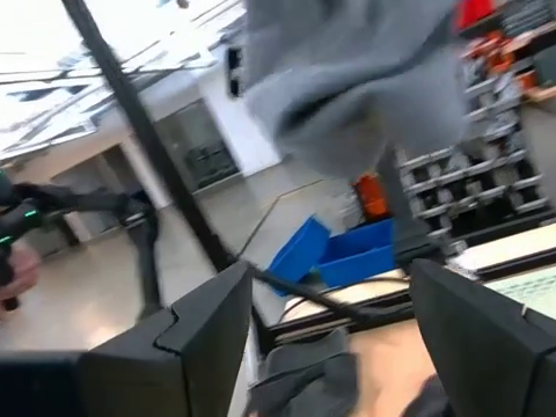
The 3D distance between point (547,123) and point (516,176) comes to 229 cm.
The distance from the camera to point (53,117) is 499 cm.
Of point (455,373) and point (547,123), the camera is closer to point (455,373).
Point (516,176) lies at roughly 219 cm from the camera.
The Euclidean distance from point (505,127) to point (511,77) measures 32 cm.
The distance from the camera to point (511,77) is 214 cm.
